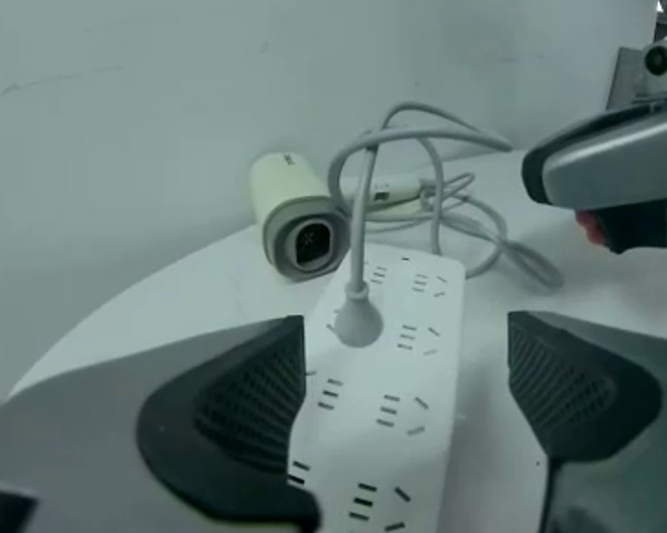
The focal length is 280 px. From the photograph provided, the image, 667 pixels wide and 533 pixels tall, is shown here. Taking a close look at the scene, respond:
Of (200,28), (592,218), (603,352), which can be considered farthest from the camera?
(200,28)

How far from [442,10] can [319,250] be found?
0.333 metres

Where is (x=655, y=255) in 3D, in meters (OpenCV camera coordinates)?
(0.333, 0.017, 0.175)

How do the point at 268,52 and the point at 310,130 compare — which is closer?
the point at 268,52

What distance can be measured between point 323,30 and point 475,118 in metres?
0.293

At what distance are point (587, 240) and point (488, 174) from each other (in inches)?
6.95

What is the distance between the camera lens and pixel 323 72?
0.246 meters

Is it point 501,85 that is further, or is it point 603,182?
point 501,85

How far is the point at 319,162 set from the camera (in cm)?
31.3

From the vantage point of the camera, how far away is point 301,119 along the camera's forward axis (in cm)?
27.2

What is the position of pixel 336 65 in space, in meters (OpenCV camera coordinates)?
(-0.008, -0.209, 0.245)

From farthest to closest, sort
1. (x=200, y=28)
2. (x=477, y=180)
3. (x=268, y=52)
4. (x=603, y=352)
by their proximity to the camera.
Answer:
(x=477, y=180)
(x=268, y=52)
(x=200, y=28)
(x=603, y=352)

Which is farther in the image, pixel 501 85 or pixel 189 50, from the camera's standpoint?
pixel 501 85

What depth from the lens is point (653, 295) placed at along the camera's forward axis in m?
0.152

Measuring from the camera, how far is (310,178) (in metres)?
0.238

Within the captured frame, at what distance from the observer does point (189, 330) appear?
223 millimetres

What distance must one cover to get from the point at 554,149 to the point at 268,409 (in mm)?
139

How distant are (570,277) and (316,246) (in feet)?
0.746

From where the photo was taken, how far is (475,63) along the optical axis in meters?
0.298

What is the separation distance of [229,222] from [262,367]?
0.845 ft

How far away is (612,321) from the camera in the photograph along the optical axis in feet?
0.507

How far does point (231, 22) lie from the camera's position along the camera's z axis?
187mm

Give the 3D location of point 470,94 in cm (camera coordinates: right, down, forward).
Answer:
(20.3, -26.2, 33.2)
